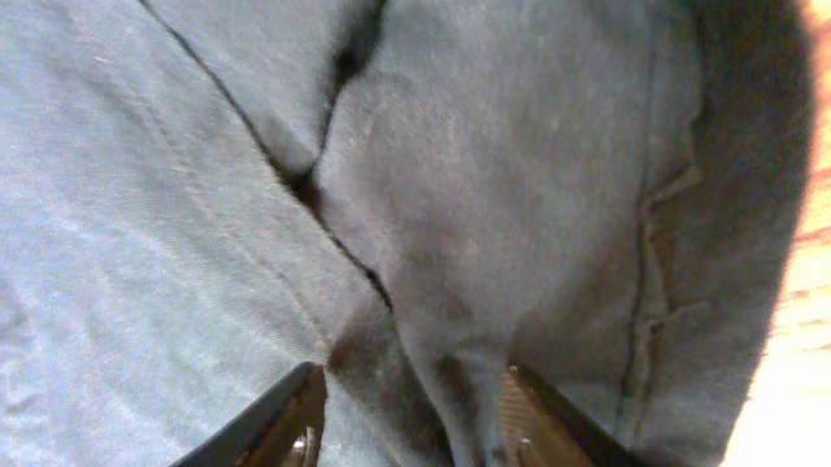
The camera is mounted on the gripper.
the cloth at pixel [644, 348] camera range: 84 millimeters
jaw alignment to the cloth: Right 47 millimeters / up 15 millimeters
